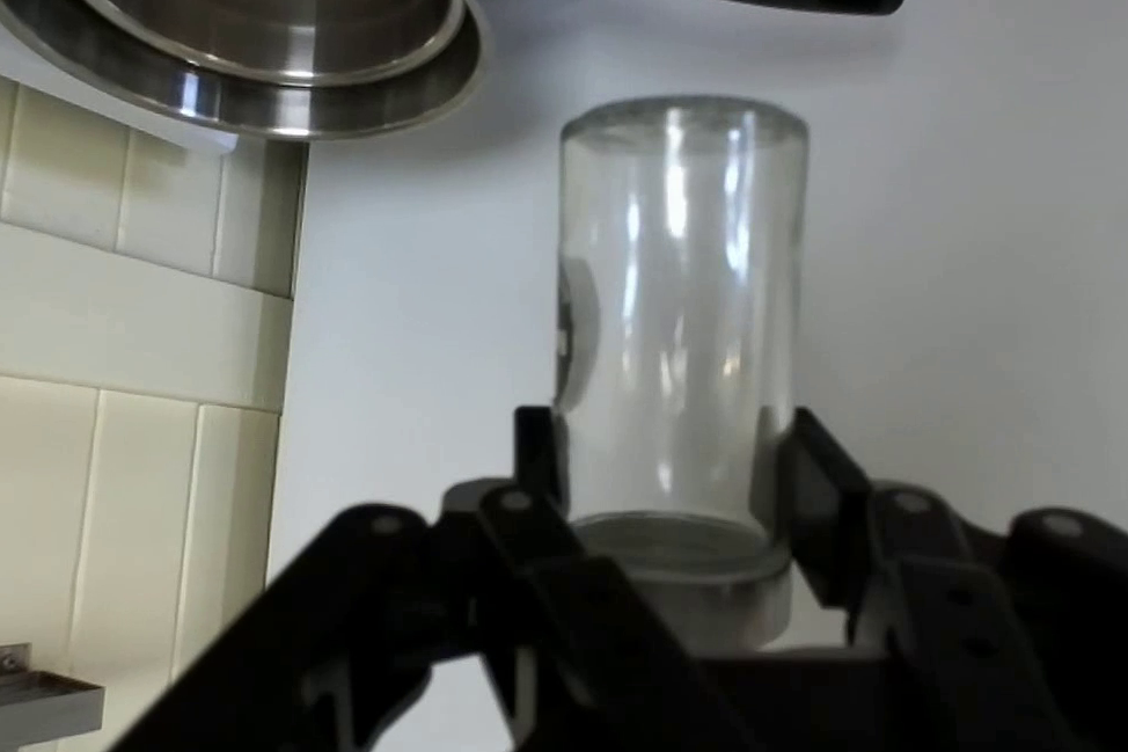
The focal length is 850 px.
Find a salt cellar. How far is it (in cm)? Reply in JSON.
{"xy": [680, 315], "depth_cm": 14.5}
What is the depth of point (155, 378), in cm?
64.6
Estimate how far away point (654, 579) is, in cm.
13.9
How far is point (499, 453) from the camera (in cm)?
55.7
